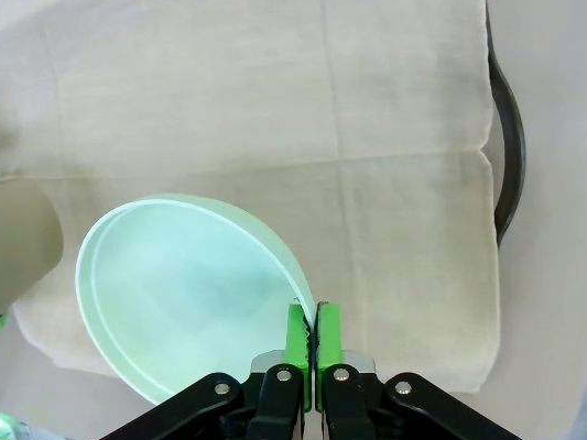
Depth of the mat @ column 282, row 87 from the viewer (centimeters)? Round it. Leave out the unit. 24
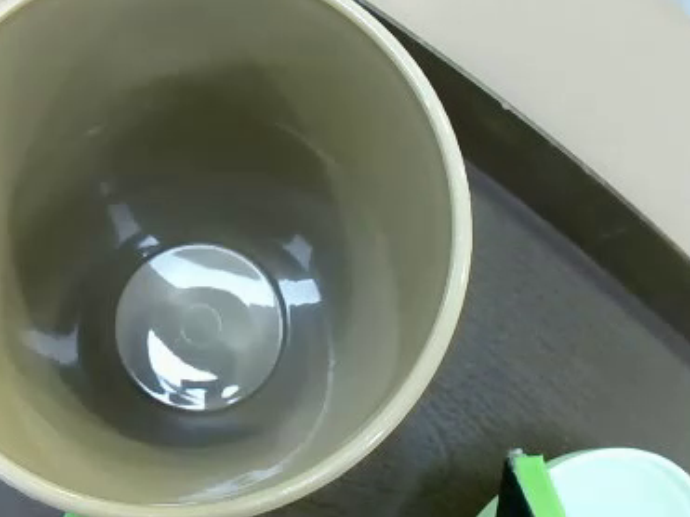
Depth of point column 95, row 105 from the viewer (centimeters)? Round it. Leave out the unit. 12
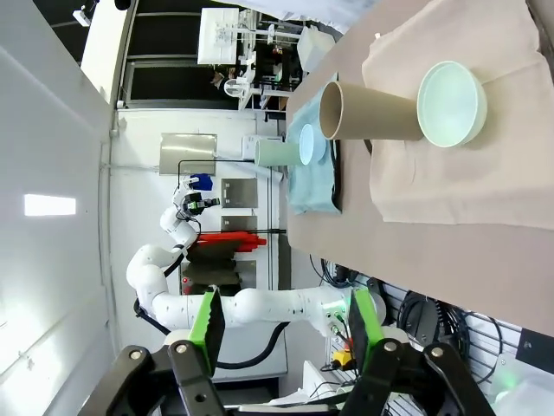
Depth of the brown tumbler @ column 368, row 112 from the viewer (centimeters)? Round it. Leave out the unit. 41
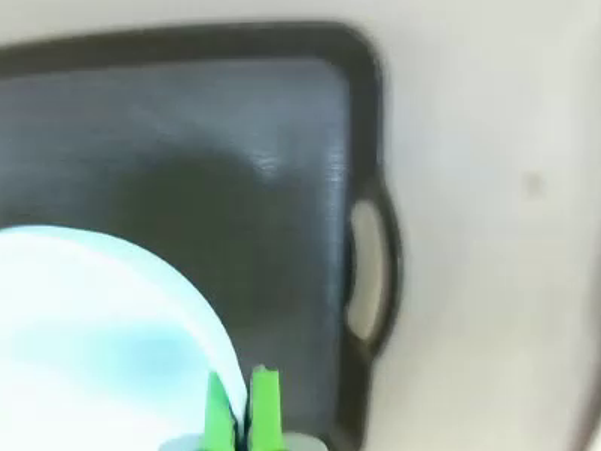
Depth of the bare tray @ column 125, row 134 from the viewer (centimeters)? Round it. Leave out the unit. 32
